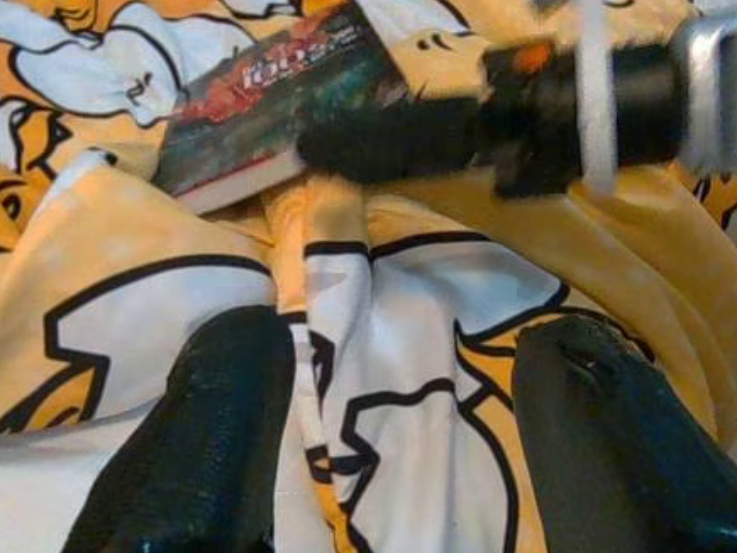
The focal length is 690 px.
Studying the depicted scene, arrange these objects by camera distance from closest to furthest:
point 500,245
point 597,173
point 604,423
point 604,423, point 597,173, point 500,245

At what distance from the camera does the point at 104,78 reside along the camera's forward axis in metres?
0.468

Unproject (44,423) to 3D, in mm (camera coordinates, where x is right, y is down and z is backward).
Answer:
(-137, 62, -285)

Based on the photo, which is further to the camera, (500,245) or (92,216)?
(500,245)

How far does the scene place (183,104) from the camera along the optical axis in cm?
42.5

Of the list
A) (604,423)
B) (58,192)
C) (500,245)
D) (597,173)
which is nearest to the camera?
(604,423)

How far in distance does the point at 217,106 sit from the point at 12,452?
0.697 ft

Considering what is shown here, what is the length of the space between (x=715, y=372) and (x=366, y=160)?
0.278 metres

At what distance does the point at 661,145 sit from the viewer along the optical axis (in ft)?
0.818

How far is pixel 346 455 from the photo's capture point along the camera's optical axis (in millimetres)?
278

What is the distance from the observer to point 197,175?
0.341 metres

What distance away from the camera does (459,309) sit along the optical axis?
336mm

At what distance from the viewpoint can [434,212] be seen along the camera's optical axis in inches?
13.84

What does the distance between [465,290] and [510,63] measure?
0.116 meters

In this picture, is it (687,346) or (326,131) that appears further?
(687,346)

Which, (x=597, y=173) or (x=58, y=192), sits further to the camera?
(x=58, y=192)

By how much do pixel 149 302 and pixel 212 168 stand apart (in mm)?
83

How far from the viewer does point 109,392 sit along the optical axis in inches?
11.23

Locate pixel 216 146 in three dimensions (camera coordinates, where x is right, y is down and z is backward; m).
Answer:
(-0.079, -0.067, -0.356)

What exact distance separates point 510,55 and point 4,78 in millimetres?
355

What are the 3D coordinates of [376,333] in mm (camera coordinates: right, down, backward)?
(4, 26, -310)

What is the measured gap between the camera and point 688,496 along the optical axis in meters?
0.063

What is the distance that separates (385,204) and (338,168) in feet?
0.214
